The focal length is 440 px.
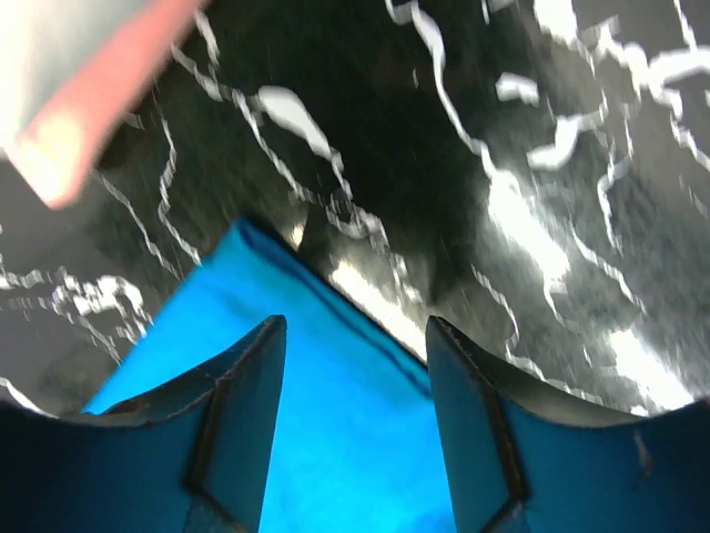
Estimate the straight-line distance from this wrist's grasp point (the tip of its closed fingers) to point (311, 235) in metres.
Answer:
0.04

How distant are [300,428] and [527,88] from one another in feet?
0.53

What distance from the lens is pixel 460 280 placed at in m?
0.15

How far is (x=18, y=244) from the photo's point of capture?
16.4cm

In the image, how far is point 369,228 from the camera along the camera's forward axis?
145 mm

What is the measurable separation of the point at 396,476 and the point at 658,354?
0.406 ft

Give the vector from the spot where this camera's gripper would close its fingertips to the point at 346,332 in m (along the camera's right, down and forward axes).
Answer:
(-0.003, 0.004, 0.018)

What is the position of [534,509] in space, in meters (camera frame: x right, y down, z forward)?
(0.026, 0.036, 0.065)

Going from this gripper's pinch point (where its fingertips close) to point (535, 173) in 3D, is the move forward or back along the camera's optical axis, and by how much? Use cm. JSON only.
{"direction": "back", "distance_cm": 1.8}

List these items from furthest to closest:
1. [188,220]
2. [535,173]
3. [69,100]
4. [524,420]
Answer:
[188,220] > [535,173] > [69,100] > [524,420]

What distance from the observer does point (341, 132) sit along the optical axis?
0.431 feet

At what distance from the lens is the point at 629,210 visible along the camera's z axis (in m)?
0.13

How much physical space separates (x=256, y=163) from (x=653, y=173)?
0.396ft

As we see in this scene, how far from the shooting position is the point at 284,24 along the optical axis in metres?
0.12

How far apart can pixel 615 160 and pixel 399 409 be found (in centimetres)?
12.2

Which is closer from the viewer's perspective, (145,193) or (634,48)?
(634,48)

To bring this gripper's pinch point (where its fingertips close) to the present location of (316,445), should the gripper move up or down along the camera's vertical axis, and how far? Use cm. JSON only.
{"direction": "down", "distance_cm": 6.1}

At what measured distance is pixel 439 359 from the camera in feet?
0.42

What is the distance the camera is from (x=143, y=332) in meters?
0.18

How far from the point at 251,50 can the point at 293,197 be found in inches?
1.74

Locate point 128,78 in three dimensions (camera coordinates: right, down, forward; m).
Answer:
(-0.060, -0.050, 0.112)

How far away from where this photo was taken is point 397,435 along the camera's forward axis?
0.629 ft

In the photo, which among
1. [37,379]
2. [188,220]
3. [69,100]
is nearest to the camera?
[69,100]

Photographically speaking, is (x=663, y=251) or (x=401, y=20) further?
(x=663, y=251)

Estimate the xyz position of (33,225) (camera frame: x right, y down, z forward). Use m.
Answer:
(-0.121, -0.017, 0.159)

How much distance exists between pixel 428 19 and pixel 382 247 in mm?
69

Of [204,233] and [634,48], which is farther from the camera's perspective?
[204,233]
